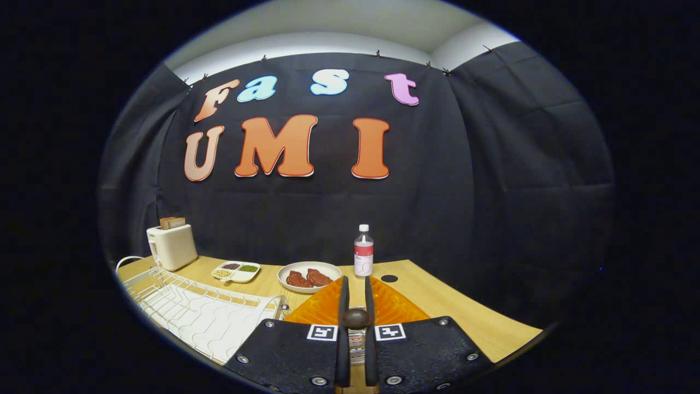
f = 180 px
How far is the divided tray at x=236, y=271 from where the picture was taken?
466 millimetres
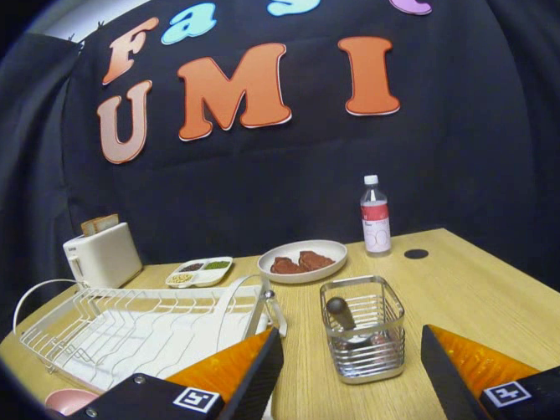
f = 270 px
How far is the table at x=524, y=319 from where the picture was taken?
212 millimetres
